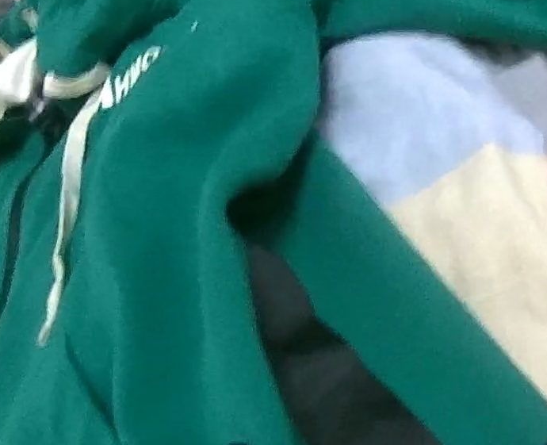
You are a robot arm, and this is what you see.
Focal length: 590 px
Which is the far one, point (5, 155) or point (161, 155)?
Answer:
point (5, 155)
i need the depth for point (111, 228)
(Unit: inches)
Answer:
9.8
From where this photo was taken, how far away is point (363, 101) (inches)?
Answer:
10.5
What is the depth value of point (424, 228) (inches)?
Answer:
8.5
